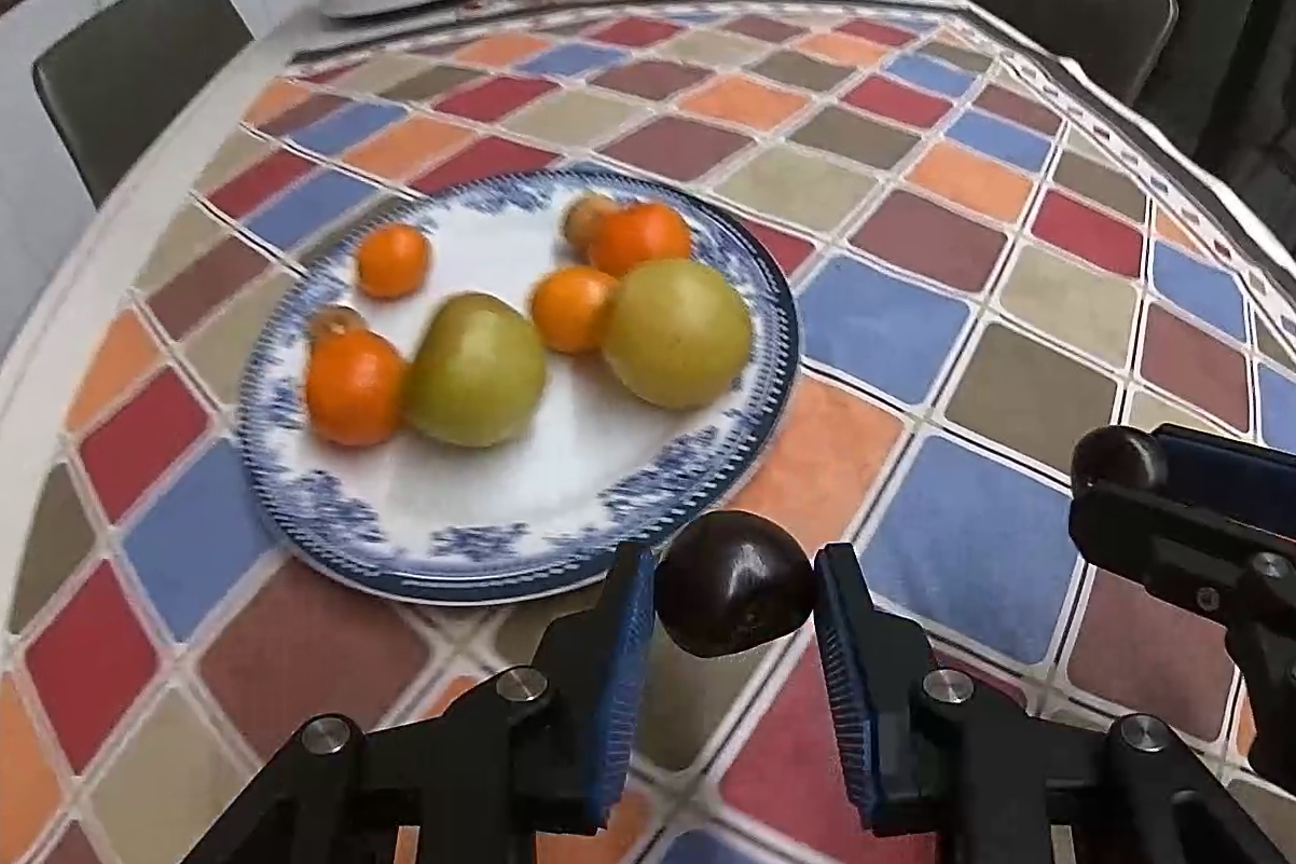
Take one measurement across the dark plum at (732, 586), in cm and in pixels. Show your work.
True size: about 2.6 cm
Edge pixels: (711, 514), (752, 649)
Size in the image = sqrt((752 - 711)^2 + (649 - 514)^2) = 141 px
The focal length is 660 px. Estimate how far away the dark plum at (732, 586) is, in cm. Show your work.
Distance = focal length * true size / size in the image = 660 * 2.6 / 141 = 12.2 cm
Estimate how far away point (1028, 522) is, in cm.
20.6
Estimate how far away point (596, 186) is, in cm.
30.0
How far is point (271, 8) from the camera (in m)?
1.249
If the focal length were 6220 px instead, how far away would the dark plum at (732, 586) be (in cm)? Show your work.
Distance = focal length * true size / size in the image = 6220 * 2.6 / 141 = 114.7 cm
